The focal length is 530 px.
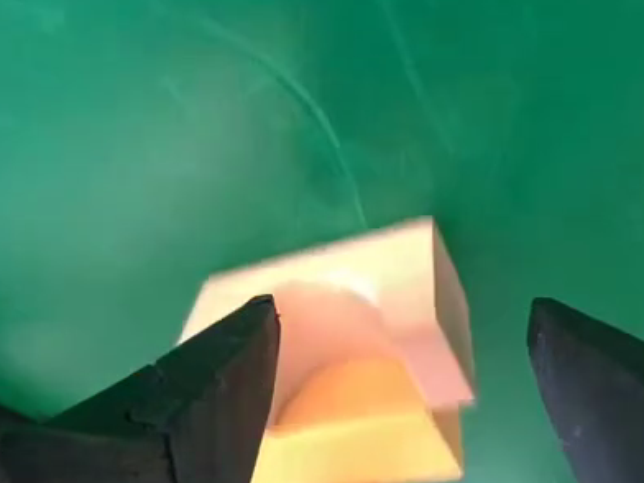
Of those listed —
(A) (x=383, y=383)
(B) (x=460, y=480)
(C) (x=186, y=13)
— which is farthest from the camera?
(B) (x=460, y=480)

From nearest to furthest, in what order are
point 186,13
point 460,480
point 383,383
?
point 186,13 → point 383,383 → point 460,480

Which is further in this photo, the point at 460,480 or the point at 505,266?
the point at 460,480

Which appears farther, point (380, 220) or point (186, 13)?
point (380, 220)

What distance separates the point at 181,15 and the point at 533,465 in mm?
187

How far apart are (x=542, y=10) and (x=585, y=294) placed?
7.5cm

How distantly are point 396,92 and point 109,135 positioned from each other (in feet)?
0.201

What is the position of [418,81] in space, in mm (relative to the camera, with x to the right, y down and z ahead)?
(18, -30, 98)

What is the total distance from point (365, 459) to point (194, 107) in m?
0.084

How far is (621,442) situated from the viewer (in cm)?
7.3

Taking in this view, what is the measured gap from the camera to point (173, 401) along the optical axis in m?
0.065

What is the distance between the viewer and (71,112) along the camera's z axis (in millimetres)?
112

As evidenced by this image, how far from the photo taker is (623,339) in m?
0.081

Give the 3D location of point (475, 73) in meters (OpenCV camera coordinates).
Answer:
(0.029, -0.031, 0.096)

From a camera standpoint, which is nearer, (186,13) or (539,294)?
(186,13)

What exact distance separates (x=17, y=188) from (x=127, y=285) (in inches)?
1.42

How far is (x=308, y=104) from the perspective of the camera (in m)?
0.105

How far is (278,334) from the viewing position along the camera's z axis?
0.352 ft

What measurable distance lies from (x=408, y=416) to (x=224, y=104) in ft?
0.245

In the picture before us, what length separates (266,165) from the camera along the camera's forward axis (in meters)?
0.115

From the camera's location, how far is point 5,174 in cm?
12.5

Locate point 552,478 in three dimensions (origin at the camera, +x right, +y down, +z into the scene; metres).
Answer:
(0.087, 0.090, 0.197)

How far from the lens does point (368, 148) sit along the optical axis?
0.359ft
